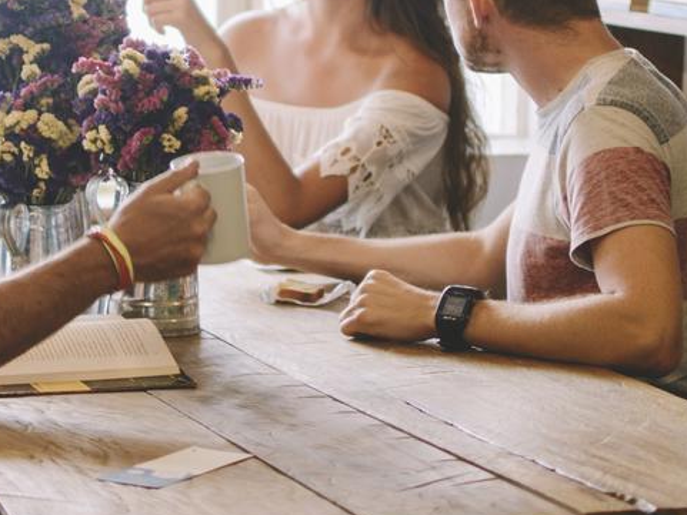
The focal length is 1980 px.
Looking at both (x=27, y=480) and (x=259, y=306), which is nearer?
(x=27, y=480)

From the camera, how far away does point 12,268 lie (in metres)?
2.55

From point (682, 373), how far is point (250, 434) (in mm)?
604

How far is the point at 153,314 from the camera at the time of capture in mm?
2505

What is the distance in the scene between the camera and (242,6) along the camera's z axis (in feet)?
13.3

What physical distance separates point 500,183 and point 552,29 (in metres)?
1.69

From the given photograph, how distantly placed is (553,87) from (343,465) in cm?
73

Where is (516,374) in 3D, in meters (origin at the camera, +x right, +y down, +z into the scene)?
(0.19, 0.13, 2.29)

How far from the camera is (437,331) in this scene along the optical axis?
2398 mm

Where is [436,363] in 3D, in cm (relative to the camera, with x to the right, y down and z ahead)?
(11, 12, 235)

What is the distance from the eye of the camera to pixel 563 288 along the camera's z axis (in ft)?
8.01

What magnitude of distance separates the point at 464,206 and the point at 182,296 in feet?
3.55

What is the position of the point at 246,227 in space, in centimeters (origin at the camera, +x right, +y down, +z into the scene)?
(-11, -3, 228)

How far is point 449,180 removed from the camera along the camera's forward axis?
11.4ft

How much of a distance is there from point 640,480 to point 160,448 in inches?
18.4

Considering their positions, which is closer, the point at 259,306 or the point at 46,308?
the point at 46,308

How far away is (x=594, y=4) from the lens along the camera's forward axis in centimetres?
248

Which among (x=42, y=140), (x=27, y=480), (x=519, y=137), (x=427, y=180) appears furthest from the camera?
(x=519, y=137)

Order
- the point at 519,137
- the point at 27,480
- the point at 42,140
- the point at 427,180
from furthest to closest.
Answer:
the point at 519,137 → the point at 427,180 → the point at 42,140 → the point at 27,480

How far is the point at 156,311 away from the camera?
98.7 inches

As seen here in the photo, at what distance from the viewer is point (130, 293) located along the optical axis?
253 centimetres

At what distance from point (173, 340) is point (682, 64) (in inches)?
73.4
